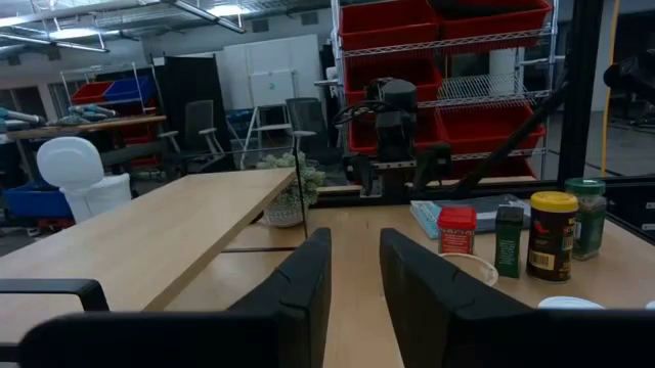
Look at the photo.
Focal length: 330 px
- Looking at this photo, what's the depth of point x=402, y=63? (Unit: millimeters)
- 2114mm
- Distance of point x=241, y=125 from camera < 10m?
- yes
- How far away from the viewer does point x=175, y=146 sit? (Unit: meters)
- 3.775m
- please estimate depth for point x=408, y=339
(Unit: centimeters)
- 8.4cm
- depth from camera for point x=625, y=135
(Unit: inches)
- 166.1in
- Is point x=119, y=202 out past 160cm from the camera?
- yes
